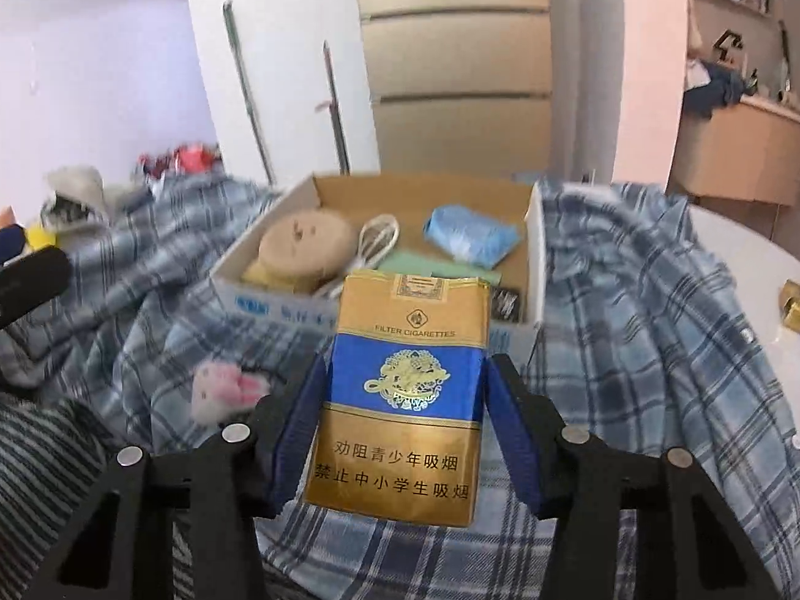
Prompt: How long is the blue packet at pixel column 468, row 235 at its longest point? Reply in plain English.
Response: Somewhere around 0.076 m.

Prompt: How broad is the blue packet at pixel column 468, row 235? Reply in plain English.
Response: Probably around 0.044 m.

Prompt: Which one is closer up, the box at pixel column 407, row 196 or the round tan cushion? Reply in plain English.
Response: Looks like the round tan cushion.

